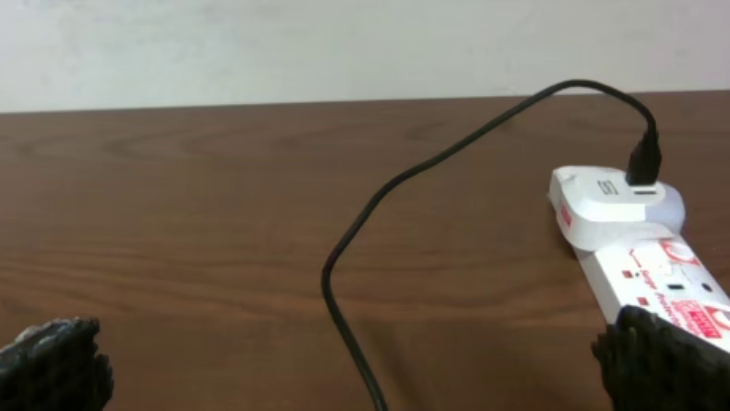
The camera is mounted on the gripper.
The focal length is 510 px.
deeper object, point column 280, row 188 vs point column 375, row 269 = point column 280, row 188
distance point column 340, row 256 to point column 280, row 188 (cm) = 11.3
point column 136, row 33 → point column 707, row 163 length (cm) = 59.7
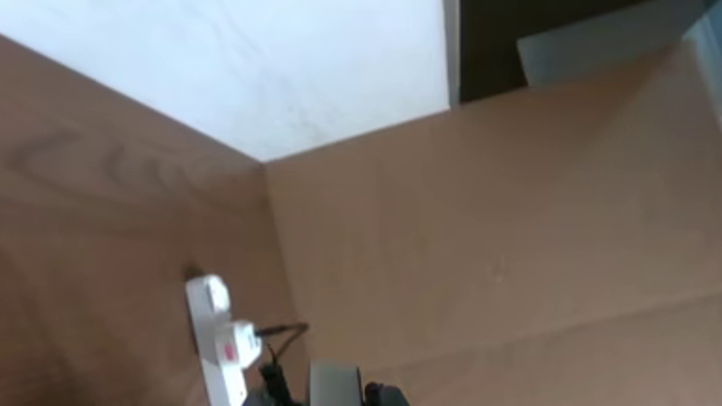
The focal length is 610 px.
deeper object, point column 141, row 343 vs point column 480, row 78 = point column 480, row 78
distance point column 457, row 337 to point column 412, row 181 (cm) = 28.4
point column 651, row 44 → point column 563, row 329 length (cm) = 51.7
